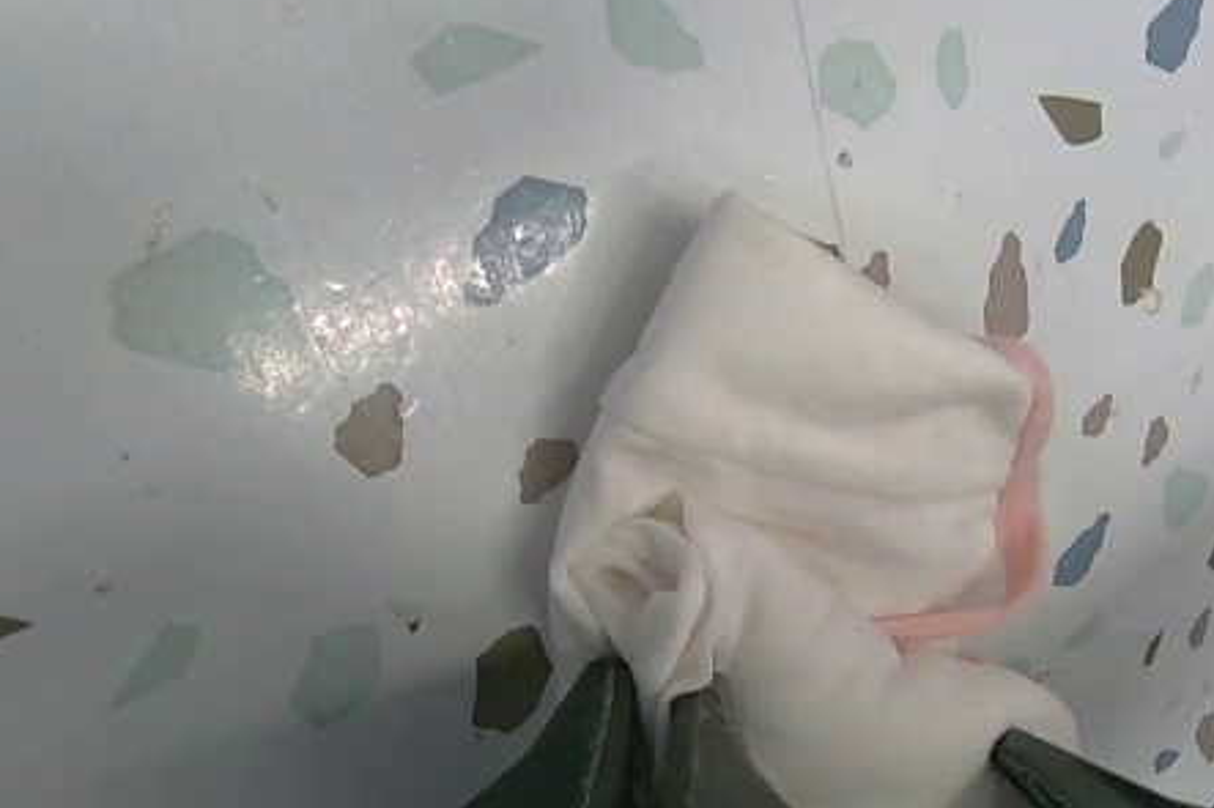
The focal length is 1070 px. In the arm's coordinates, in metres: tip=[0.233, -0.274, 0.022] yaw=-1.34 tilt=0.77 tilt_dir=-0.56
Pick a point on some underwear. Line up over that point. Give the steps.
Underwear: at (837, 477)
Spot straight below the gripper: (607, 651)
Gap right in the image ≈ 0.027 m
Gap up in the image ≈ 0.028 m
Image right, in the arm's axes = (cos(yaw), sin(yaw)) = (cos(-1.34), sin(-1.34)) = (0.229, -0.973)
Image up, in the arm's axes = (-sin(yaw), cos(yaw)) = (0.973, 0.229)
Move = gap right × image right + gap up × image up = 0.027 × (0.229, -0.973) + 0.028 × (0.973, 0.229) = (0.033, -0.020) m
New position = tip + move = (0.233, -0.274) + (0.033, -0.020) = (0.266, -0.294) m
Length of the move = √(0.033² + (-0.020)²) = 0.039 m
Lined up before moving (within 0.02 m)? 0.039 ≥ 0.02, so no
